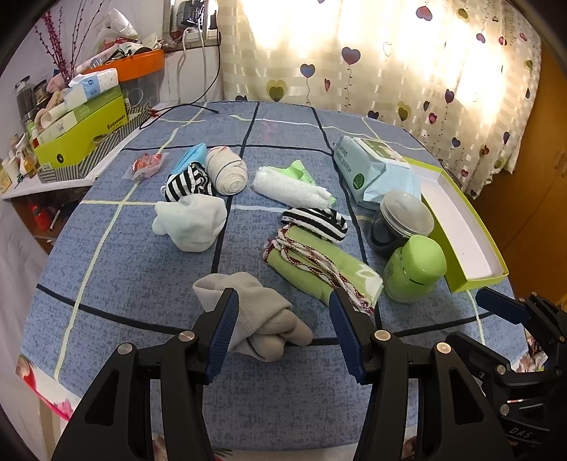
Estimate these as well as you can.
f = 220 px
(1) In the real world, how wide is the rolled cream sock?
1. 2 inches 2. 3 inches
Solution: 1
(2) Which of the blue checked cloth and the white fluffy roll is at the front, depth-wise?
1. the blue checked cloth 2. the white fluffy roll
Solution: 1
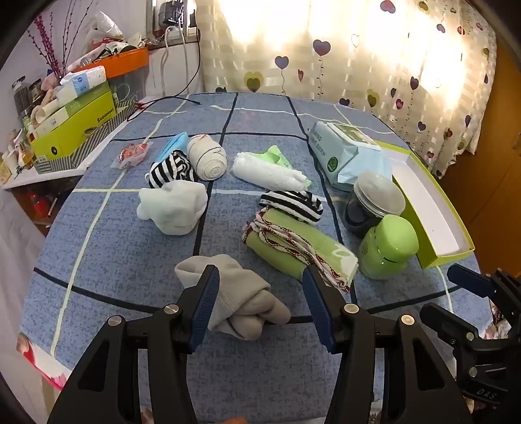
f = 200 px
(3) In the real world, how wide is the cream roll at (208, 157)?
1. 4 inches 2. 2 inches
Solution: 2
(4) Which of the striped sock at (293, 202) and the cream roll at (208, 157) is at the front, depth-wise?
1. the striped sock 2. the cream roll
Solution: 1
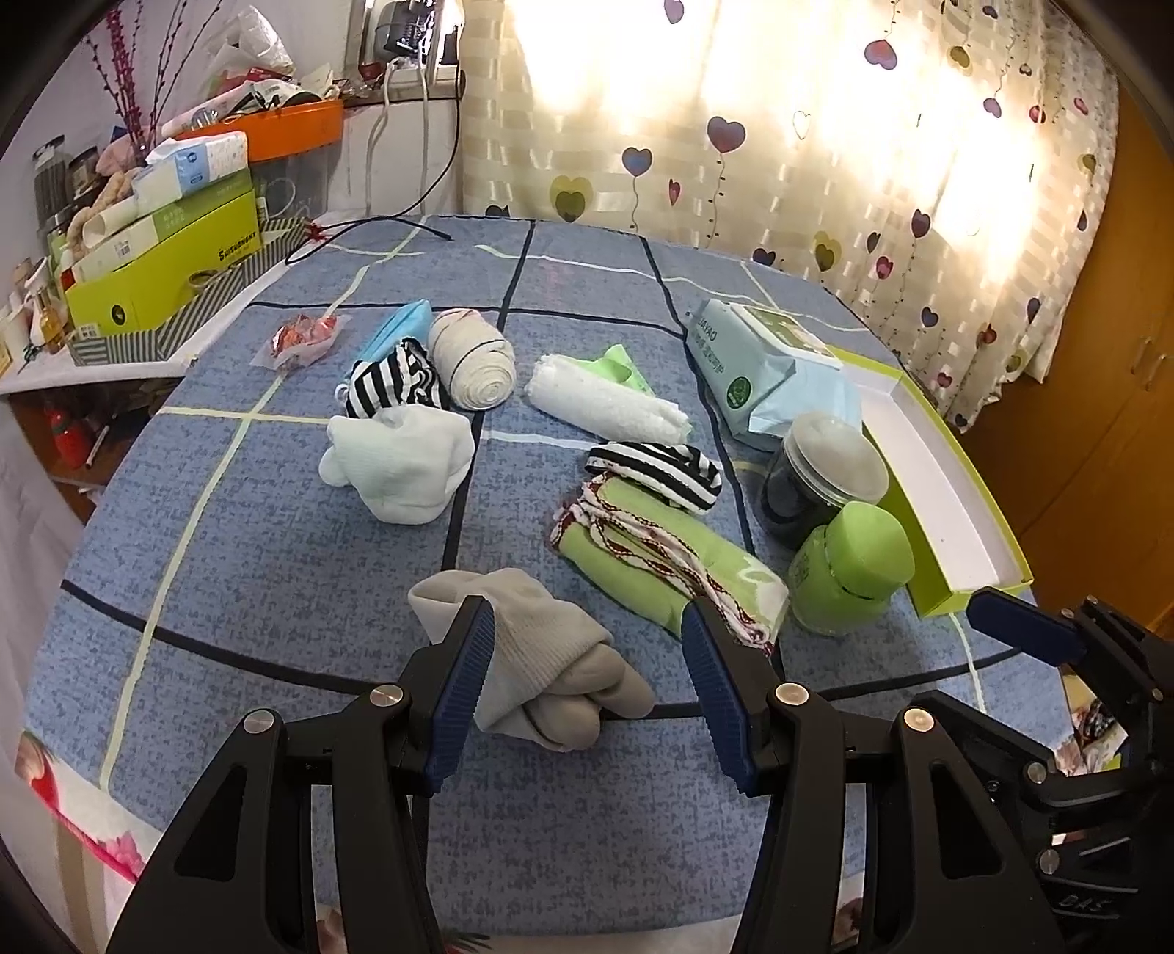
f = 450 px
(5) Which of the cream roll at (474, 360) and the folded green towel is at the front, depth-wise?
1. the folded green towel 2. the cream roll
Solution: 1
